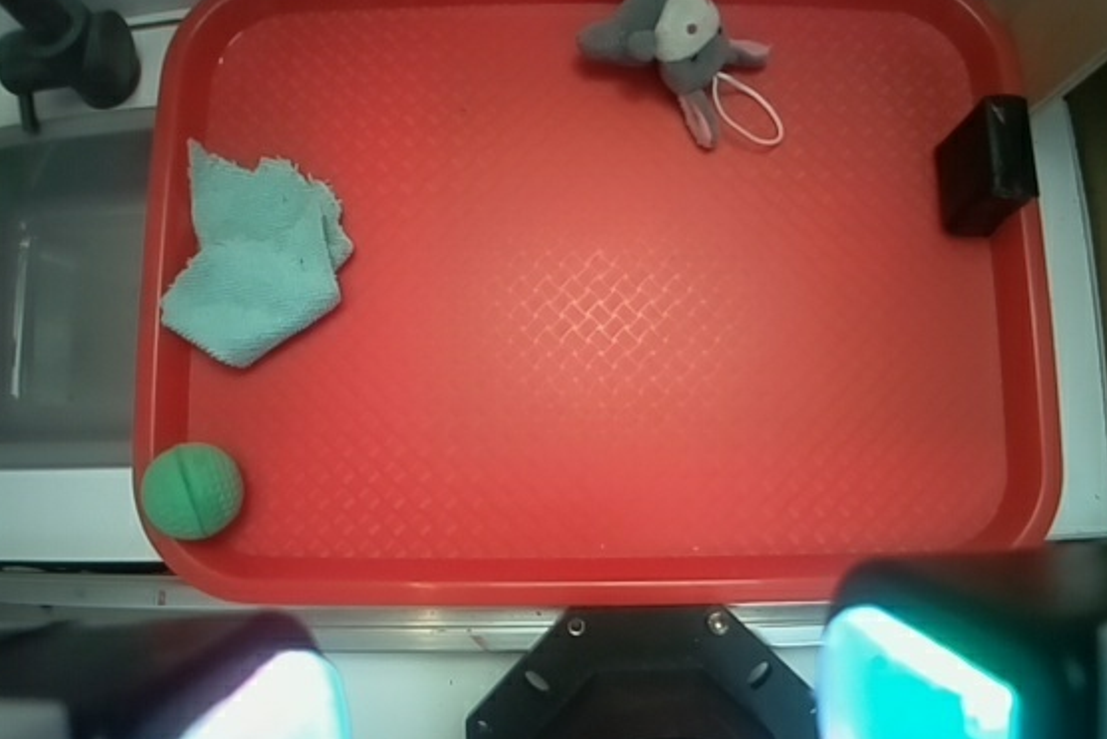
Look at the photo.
Q: Would it be wrong to say the black box at pixel [988, 164] is in the left half of the picture?
A: yes
Q: Of left or right, which half of the picture contains the black box at pixel [988, 164]?
A: right
